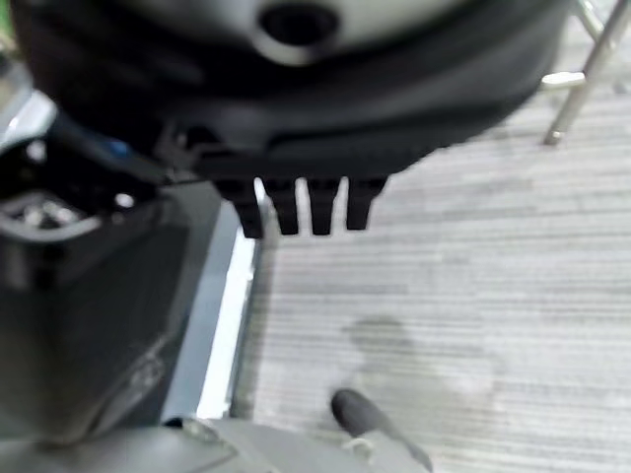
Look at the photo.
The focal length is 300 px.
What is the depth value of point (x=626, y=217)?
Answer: Looks like 578 millimetres.
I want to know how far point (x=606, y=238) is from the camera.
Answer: Close to 572 millimetres.
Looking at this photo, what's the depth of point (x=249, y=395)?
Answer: Point (x=249, y=395) sits about 589 millimetres away.
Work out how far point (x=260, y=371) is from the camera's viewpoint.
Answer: Approximately 603 millimetres.
